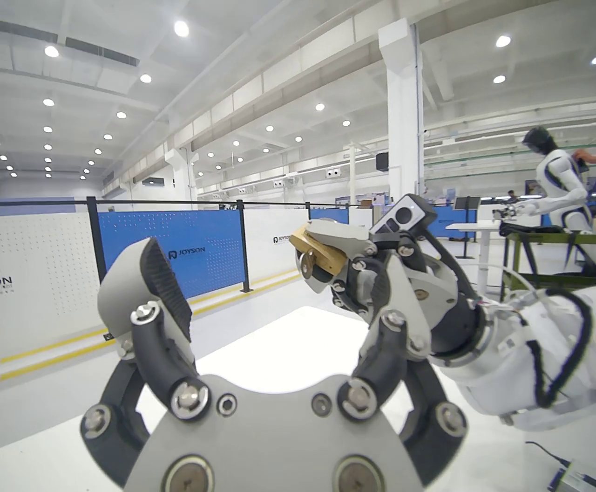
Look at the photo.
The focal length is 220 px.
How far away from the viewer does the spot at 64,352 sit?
1.56 meters.

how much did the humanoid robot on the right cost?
i can't tell its price from a photo.

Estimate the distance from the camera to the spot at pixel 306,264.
0.20 meters.

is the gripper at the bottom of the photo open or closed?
it's open, with its two fingers spread well apart.

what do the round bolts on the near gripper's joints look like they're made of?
they look like they're made of shiny metal.

